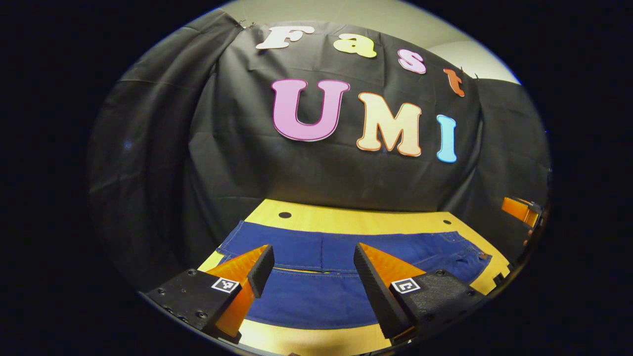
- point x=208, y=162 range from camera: 60.5cm
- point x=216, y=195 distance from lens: 65.2cm
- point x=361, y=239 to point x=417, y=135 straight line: 54.8cm
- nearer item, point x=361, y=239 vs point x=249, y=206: Point x=361, y=239
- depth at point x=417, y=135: 57.4cm
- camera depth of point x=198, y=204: 66.4cm
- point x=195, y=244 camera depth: 70.3cm
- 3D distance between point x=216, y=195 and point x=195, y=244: 48.0cm
